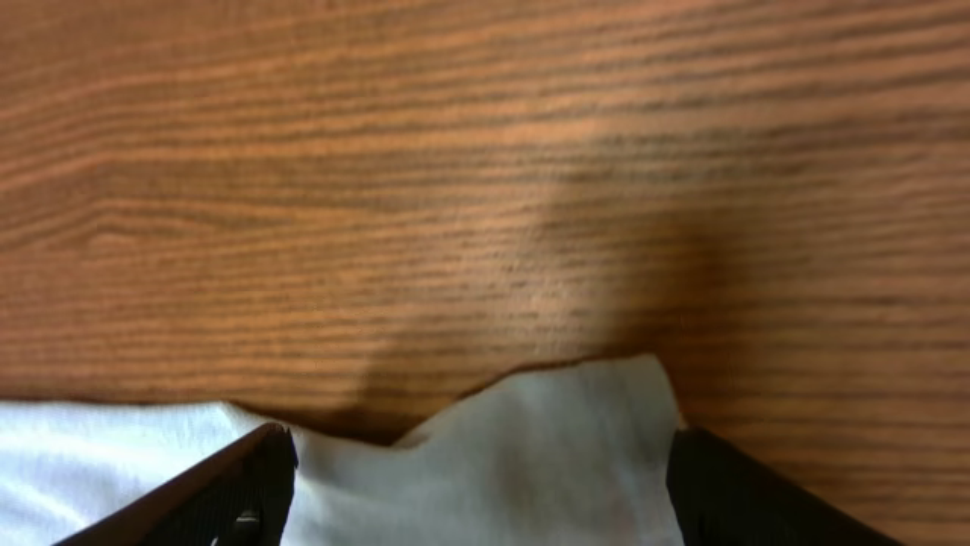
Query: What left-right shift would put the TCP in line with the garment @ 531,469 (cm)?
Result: 1 cm right.
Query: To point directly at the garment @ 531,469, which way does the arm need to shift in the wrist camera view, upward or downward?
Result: Down.
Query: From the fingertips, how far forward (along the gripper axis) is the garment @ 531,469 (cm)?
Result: 1 cm.
